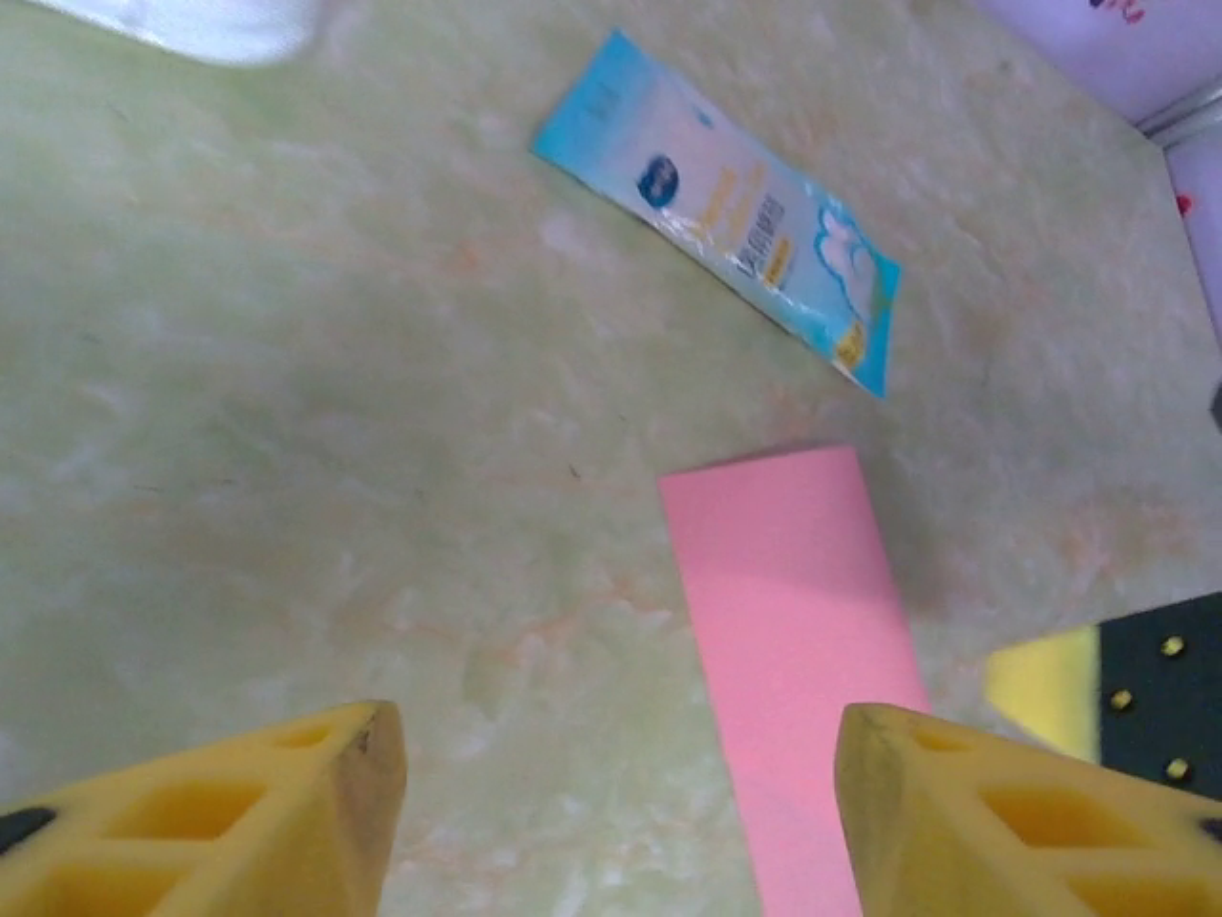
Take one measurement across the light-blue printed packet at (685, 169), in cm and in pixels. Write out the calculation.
Physical span ≈ 17.2 cm
Opposite edges: (573, 90), (891, 315)
Apparent span = sqrt((891 - 573)^2 + (315 - 90)^2) = 390 px
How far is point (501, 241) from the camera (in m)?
0.257
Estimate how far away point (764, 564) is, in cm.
28.2
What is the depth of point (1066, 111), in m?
0.580
